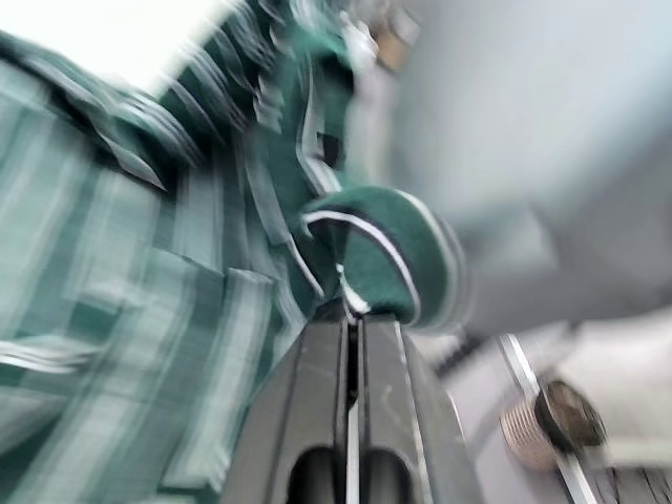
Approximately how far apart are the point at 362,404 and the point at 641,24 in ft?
0.507

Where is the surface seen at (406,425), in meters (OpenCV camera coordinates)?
(0.011, 0.027, 0.057)

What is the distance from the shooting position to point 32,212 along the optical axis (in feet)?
0.462

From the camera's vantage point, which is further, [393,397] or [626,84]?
[626,84]

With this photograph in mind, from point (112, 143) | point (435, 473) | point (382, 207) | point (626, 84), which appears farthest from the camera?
point (112, 143)

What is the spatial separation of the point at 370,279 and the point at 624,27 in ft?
0.430

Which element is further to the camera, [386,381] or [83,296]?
[83,296]

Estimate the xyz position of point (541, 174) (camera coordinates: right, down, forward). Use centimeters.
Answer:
(7.9, -3.9, 12.7)

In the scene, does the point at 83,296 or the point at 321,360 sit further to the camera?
the point at 83,296

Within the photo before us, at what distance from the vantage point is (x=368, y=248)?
0.080 meters

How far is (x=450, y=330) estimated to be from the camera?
5.51 inches

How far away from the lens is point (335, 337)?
71 mm

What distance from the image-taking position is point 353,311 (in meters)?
0.079

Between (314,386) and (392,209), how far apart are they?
4.5 centimetres

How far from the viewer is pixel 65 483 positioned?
0.425ft

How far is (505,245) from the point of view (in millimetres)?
135

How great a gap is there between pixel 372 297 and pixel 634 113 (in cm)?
11.7

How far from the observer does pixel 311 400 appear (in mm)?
60

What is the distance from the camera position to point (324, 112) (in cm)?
15.1

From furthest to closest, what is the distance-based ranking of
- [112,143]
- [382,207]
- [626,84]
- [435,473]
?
1. [112,143]
2. [626,84]
3. [382,207]
4. [435,473]

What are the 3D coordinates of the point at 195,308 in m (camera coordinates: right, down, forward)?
(-0.071, 0.017, 0.154)
